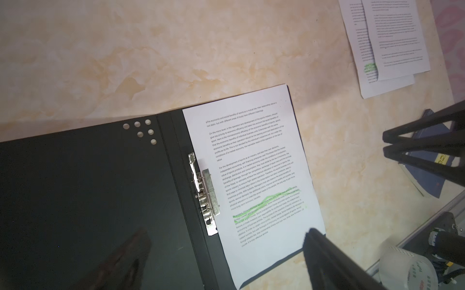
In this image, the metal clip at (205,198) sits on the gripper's left.
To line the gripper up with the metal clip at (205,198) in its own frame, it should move 32 millimetres left and 105 millimetres down.
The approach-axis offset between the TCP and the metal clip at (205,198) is 142 millimetres.
